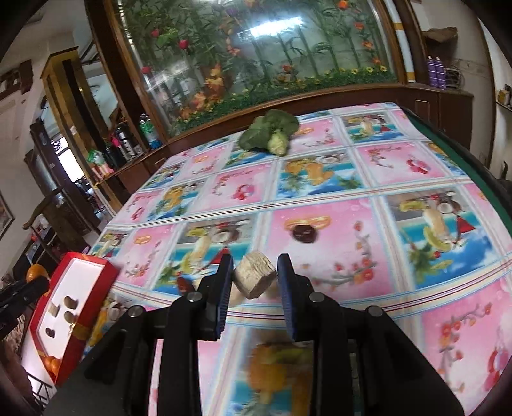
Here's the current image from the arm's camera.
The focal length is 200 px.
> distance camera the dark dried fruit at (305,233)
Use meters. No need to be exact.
roughly 0.20 meters
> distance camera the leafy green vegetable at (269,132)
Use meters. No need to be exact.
roughly 0.37 meters
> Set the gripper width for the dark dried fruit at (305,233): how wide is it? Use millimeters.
roughly 30 millimeters
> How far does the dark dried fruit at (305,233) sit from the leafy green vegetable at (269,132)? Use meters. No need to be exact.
roughly 0.25 meters
